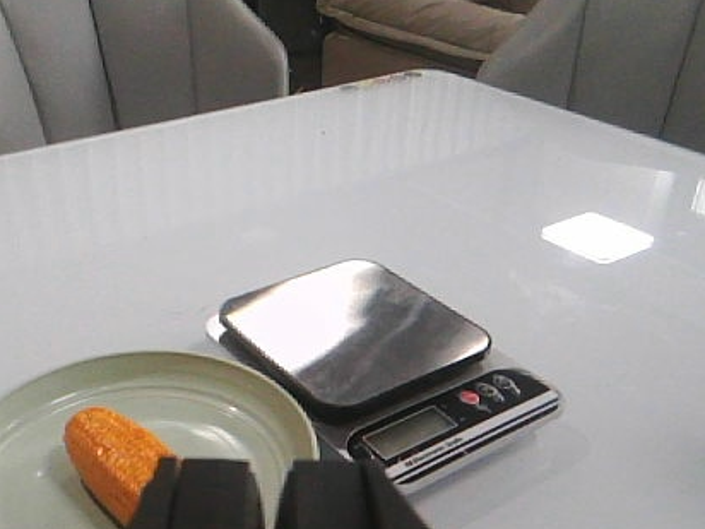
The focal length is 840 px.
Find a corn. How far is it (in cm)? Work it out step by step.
Position in the image: (117, 454)
Edge pixels: (87, 487), (133, 421)
Size in pixels = √((133 - 87)² + (487 - 421)²) = 80 px
Physical size ≈ 4.1 cm
Distance from the camera = focal length × physical size / size in pixels = 840 × 4.1 / 80 = 43.0 cm
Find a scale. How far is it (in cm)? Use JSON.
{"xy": [401, 384], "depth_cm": 49.2}
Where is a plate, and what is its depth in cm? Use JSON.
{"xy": [21, 514], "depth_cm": 43.9}
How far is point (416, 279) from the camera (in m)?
0.68
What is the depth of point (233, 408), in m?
0.51
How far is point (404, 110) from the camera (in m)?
1.03
